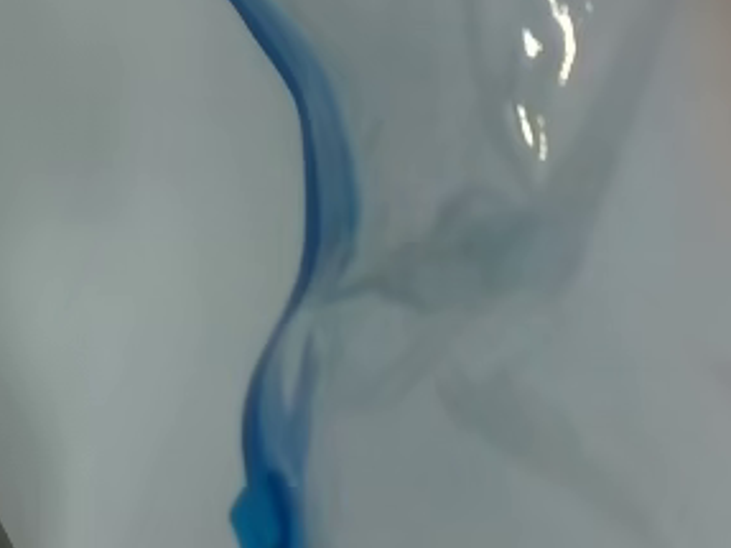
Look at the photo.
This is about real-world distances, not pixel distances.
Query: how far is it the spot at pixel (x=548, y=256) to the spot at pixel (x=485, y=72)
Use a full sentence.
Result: The distance from the spot at pixel (x=548, y=256) to the spot at pixel (x=485, y=72) is 4 cm.
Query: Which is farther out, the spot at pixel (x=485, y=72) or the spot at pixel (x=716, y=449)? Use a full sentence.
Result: Of the pair the spot at pixel (x=485, y=72) and the spot at pixel (x=716, y=449), the one farther out is the spot at pixel (x=485, y=72).
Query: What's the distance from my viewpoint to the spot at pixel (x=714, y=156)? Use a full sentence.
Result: The spot at pixel (x=714, y=156) sits 26 cm from the camera.
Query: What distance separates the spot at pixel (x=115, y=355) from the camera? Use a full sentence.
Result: The z-distance from the camera to the spot at pixel (x=115, y=355) is 49 cm.
